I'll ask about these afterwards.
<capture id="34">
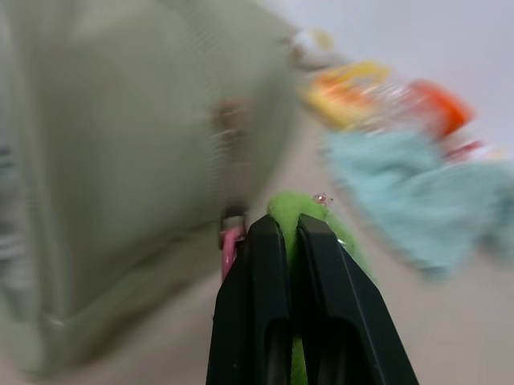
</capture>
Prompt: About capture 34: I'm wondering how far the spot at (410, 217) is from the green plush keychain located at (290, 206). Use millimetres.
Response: ~245 mm

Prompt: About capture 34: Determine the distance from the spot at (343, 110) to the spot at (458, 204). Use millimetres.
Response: ~164 mm

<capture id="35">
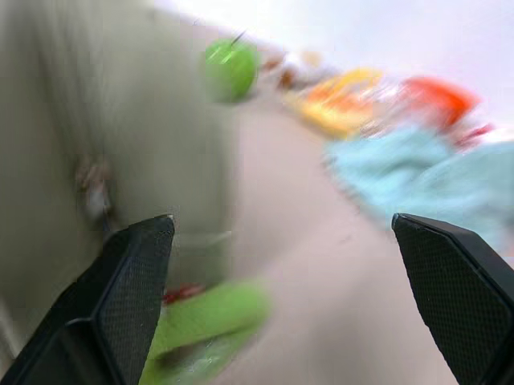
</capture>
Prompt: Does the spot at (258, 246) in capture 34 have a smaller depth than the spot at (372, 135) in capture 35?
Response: yes

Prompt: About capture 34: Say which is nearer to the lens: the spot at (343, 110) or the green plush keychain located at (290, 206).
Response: the green plush keychain located at (290, 206)

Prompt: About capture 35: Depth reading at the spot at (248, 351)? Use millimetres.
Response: ~153 mm

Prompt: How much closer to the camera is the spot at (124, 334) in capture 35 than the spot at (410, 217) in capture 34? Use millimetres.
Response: 229 mm

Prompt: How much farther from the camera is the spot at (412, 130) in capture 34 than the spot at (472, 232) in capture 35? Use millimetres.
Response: 332 mm

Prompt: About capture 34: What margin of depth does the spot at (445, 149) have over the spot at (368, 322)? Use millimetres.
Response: ~369 mm

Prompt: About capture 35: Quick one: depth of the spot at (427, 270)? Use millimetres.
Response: ~82 mm

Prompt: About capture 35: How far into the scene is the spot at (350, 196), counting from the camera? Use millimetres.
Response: ~294 mm

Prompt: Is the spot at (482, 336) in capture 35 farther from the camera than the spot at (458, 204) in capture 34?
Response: no

